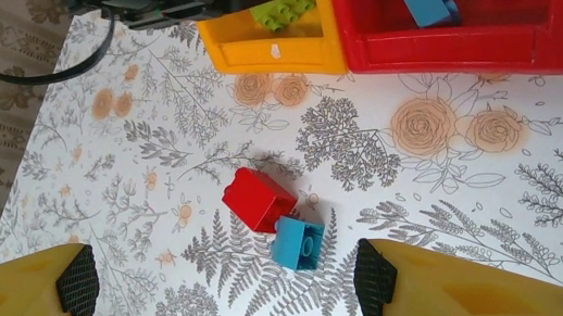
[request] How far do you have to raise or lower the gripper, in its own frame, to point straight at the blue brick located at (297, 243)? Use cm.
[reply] The up/down move of the end effector in its own frame that lines it up with the blue brick located at (297, 243) is 13.2cm down.
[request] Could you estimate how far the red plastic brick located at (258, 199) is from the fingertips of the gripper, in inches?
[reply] Distance from the claw tips to the red plastic brick located at (258, 199) is estimated at 8.5in.
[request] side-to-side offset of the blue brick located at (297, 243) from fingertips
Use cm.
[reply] For the fingers to line up with the blue brick located at (297, 243), the hand should shift 5.0cm to the right.
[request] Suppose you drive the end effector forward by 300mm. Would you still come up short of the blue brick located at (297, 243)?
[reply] no
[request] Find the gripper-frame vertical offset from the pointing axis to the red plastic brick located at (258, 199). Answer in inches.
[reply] The TCP, moving up or down in the tool frame to center on the red plastic brick located at (258, 199), needs to go 4.8in down.
